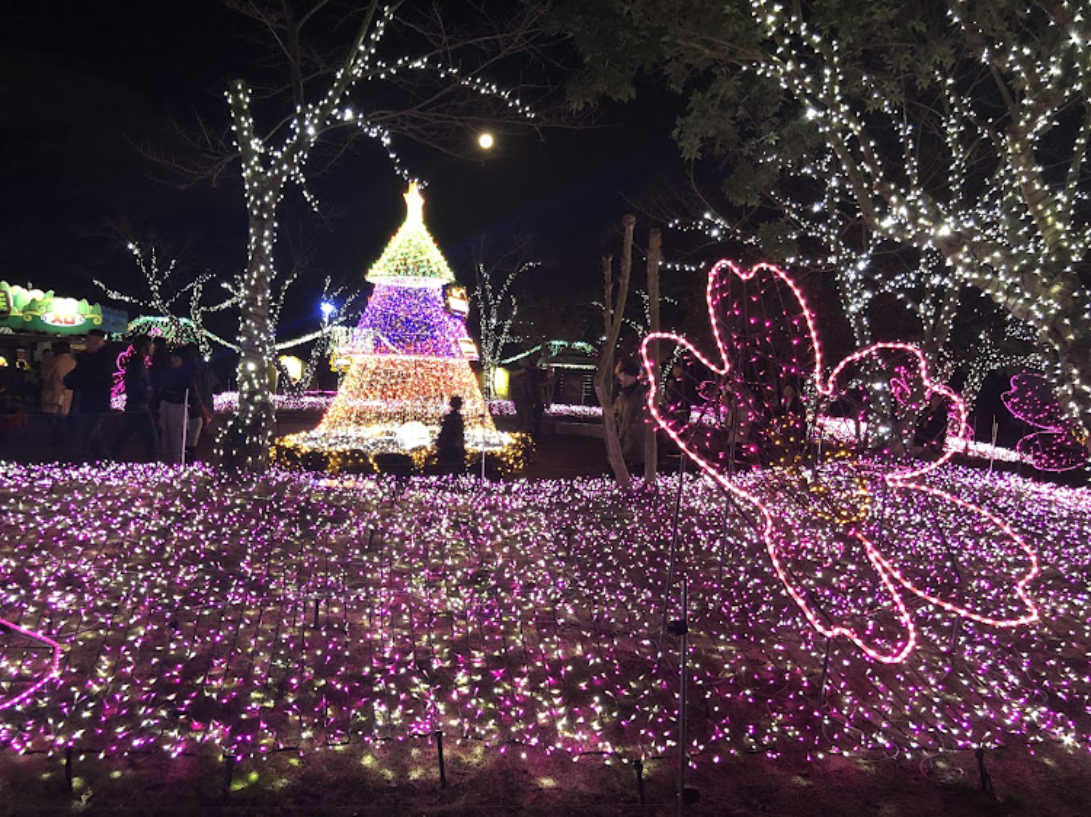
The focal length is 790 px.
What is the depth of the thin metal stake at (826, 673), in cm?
389.5
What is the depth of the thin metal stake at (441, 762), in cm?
328.5
